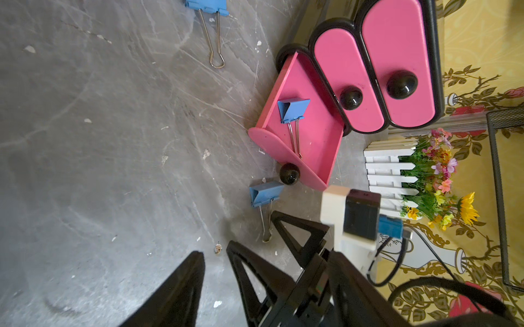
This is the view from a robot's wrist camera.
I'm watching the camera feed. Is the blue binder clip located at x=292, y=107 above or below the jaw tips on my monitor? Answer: Above.
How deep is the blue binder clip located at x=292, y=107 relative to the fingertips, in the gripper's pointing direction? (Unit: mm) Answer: About 207 mm.
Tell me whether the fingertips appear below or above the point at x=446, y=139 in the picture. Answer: Below.
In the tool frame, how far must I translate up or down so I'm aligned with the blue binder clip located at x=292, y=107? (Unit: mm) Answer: 30 mm up.
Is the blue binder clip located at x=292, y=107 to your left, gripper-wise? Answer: no
